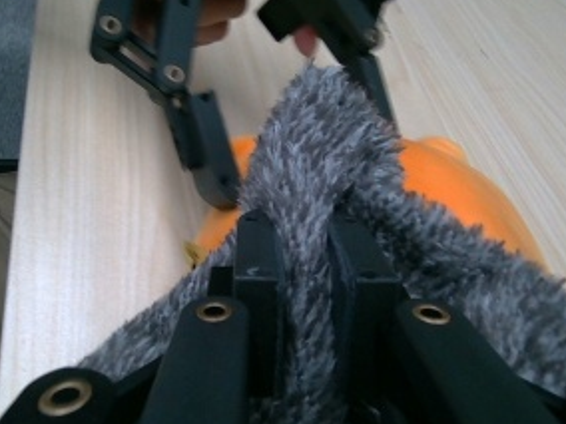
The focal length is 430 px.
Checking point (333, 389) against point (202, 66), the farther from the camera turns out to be point (202, 66).
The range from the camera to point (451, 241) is 96 mm.
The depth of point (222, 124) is 138 mm.
